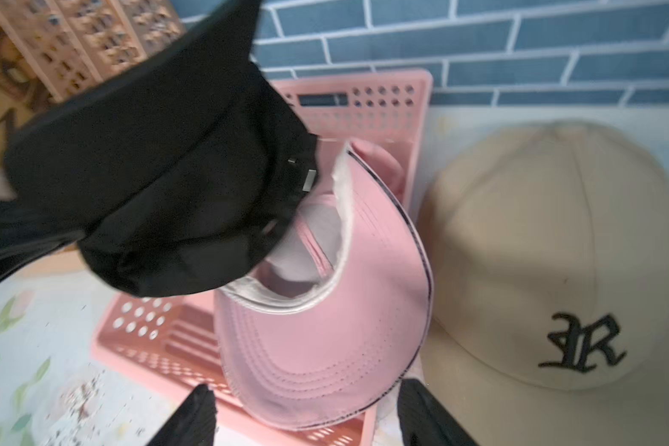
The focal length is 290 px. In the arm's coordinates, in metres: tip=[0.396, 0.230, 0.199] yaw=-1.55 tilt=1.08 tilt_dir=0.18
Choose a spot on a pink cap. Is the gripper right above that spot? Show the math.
Pink cap: pixel (321, 348)
Where the gripper would land: (347, 413)
Error right in the image ≈ -0.016 m
Error up in the image ≈ 0.037 m
Image right, in the arm's axes = (cos(yaw), sin(yaw)) = (cos(-1.55), sin(-1.55)) = (0.021, -1.000)
Image up, in the arm's axes = (-sin(yaw), cos(yaw)) = (1.000, 0.021)
Move = error right · image right + error up · image up = -0.016 · (0.021, -1.000) + 0.037 · (1.000, 0.021) = (0.037, 0.017) m
Target = tip + move = (0.396, 0.230) + (0.037, 0.017) = (0.433, 0.247) m
Length of the move = √(0.037² + 0.017²) = 0.041 m
Lined up (within 0.02 m)? 0.041 ≥ 0.02, so no
